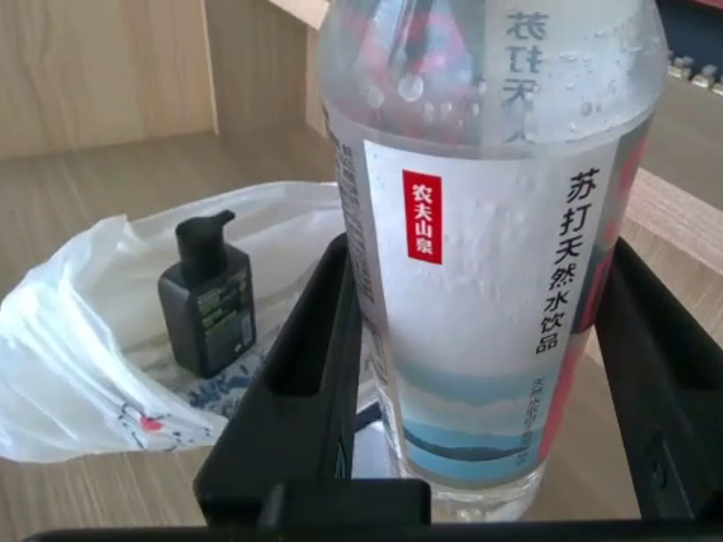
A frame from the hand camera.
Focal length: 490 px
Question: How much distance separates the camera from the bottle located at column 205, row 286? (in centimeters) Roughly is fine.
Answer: The camera is 36 cm from the bottle located at column 205, row 286.

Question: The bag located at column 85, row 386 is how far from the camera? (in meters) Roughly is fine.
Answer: Roughly 0.32 m.

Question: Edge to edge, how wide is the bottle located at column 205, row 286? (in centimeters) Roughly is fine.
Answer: The bottle located at column 205, row 286: about 7 cm.

